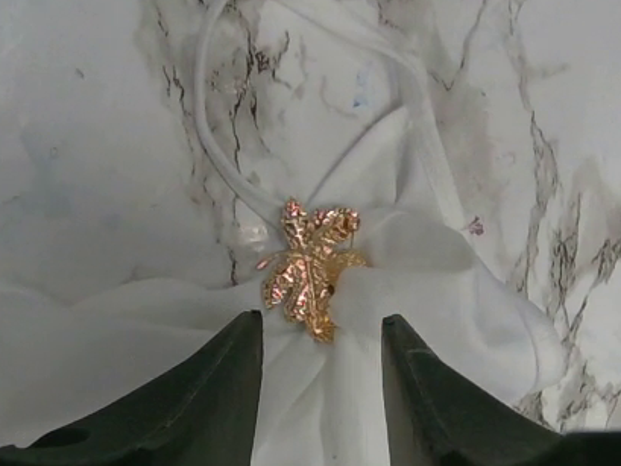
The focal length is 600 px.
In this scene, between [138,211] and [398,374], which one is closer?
[398,374]

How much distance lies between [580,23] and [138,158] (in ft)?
0.561

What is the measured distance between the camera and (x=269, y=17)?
0.173m

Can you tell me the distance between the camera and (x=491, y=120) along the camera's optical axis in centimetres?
21.0

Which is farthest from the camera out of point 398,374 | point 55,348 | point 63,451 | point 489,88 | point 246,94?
point 489,88

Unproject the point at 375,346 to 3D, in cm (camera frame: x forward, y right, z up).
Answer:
(17.4, 1.9, -3.4)

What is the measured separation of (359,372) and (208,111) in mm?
88

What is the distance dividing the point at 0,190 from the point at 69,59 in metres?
0.037

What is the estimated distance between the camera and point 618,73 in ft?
0.767

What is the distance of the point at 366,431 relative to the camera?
0.181 m

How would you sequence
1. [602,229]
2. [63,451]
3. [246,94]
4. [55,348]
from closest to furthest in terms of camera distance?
[63,451]
[55,348]
[246,94]
[602,229]

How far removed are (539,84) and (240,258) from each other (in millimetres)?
130

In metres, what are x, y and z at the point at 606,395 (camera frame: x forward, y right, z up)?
(0.256, 0.133, -0.073)

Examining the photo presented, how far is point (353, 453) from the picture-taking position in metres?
0.182

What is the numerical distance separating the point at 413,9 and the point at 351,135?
0.046 metres

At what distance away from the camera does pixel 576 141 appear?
22.9 cm

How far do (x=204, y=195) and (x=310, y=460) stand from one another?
88mm

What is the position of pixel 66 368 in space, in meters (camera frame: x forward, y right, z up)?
(0.153, -0.062, -0.034)

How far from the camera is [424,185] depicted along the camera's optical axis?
0.201 meters

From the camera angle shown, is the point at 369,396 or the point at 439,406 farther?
the point at 369,396

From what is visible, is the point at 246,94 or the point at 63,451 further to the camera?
the point at 246,94

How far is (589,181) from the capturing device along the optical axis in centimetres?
23.5

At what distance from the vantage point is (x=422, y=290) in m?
0.165
